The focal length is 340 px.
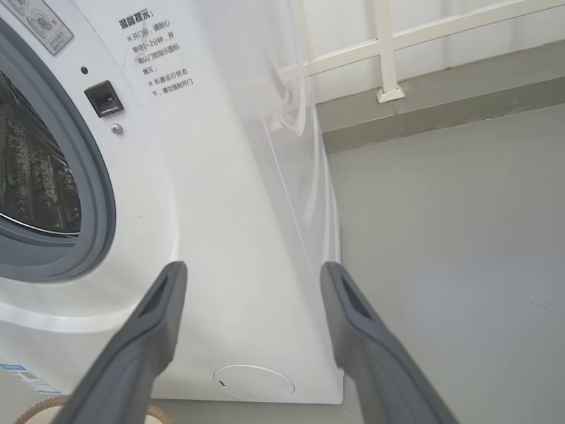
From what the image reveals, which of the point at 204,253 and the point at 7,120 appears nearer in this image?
the point at 204,253

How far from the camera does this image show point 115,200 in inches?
11.11

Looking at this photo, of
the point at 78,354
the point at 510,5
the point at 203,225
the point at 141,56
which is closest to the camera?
the point at 141,56

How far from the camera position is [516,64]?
2.949 feet

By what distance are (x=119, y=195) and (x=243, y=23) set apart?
0.552 ft

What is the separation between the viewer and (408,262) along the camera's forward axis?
0.602 meters

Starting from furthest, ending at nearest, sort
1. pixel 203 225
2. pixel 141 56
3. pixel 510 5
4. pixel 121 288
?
pixel 510 5 > pixel 121 288 > pixel 203 225 > pixel 141 56

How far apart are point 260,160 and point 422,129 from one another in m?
0.770

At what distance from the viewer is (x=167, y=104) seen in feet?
0.660

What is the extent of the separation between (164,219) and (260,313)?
5.02 inches

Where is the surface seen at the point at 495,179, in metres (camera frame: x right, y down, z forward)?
(0.413, -0.063, 0.698)

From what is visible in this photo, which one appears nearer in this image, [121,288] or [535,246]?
[121,288]

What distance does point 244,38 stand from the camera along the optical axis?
0.752 ft

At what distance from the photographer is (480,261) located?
56.4 cm

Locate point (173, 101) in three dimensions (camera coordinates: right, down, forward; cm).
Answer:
(-6.6, -6.8, 20.0)

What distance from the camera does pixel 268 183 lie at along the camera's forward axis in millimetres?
247

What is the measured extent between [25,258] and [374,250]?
0.553 m

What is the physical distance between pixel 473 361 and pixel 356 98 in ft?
2.490

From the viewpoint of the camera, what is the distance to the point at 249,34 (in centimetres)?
24.2

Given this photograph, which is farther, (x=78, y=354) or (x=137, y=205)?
(x=78, y=354)

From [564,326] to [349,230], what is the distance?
0.353 metres

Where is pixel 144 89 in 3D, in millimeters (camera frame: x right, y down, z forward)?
(-83, -75, 196)

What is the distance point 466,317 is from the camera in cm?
49.8
